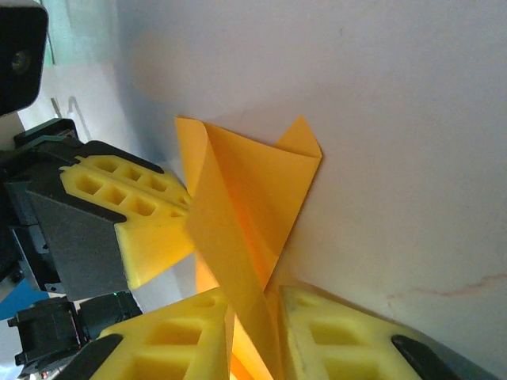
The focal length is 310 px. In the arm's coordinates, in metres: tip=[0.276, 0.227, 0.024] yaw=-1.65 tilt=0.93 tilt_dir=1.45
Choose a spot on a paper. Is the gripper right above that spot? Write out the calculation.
Paper: pixel (247, 185)
Spot straight below the gripper: (256, 301)
Error right in the image ≈ -0.021 m
Error up in the image ≈ 0.028 m
Image right, in the arm's axes = (cos(yaw), sin(yaw)) = (cos(-1.65), sin(-1.65)) = (-0.079, -0.997)
Image up, in the arm's axes = (-sin(yaw), cos(yaw)) = (0.997, -0.079)
Move = error right × image right + error up × image up = -0.021 × (-0.079, -0.997) + 0.028 × (0.997, -0.079) = (0.030, 0.019) m
Target = tip + move = (0.276, 0.227) + (0.030, 0.019) = (0.306, 0.246) m
Distance to move = √(0.030² + 0.019²) = 0.036 m
Lined up (within 0.02 m)? 0.036 ≥ 0.02, so no
